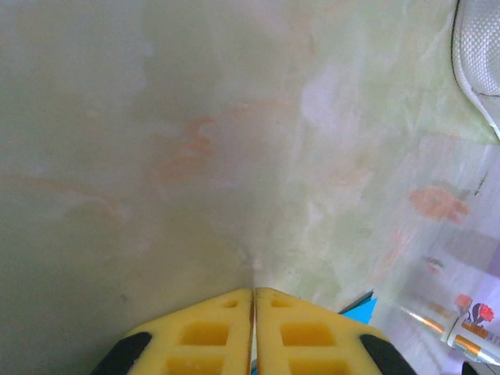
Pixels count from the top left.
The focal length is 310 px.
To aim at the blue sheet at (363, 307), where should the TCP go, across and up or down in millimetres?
right by 59 mm and down by 63 mm
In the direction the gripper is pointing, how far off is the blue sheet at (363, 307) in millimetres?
43 mm
